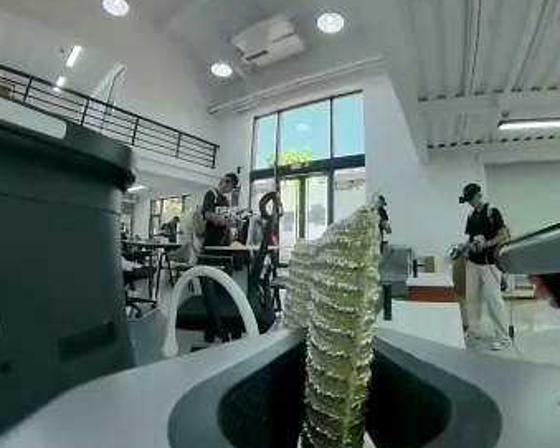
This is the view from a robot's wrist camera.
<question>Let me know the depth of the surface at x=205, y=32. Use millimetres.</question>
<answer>4679 mm</answer>
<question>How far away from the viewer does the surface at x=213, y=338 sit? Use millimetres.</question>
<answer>1379 mm</answer>
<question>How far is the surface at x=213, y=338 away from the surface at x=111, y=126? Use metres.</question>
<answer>5.242 m</answer>
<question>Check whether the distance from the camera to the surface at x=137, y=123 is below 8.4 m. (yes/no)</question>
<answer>Yes</answer>
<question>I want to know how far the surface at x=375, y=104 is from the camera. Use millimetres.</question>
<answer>4563 mm</answer>
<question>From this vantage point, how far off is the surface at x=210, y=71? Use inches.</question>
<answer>239.3 in</answer>
